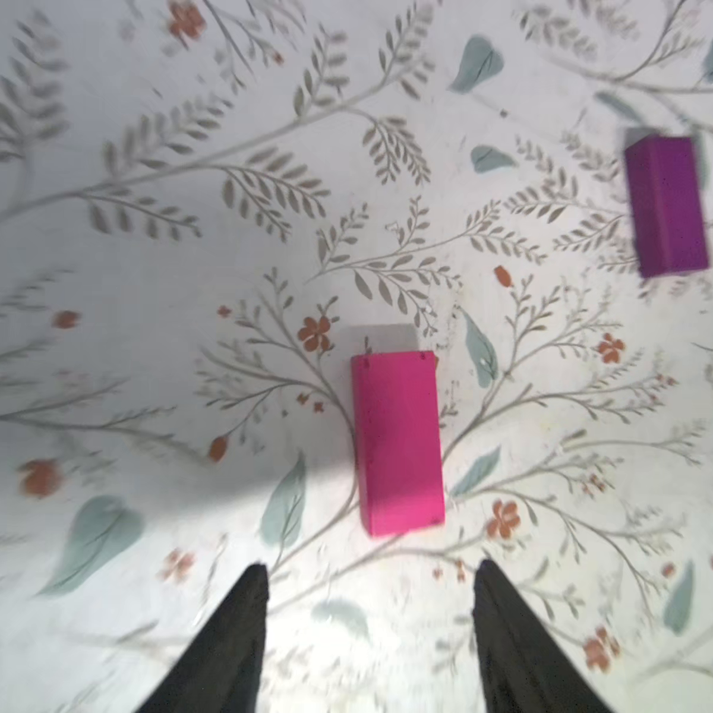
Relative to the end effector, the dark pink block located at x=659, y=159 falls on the right.
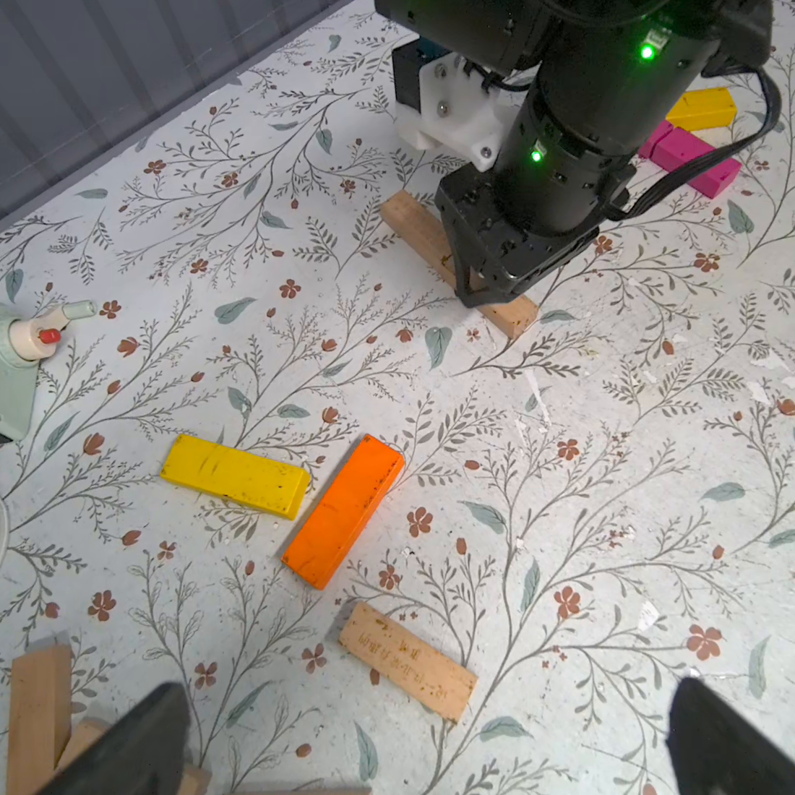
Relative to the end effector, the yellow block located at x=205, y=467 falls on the left.
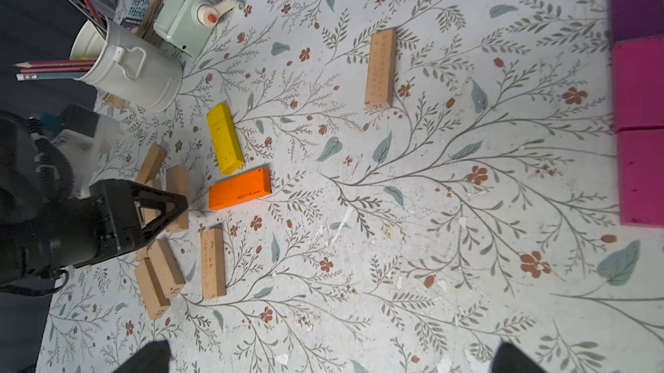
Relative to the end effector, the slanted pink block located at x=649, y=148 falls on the right.
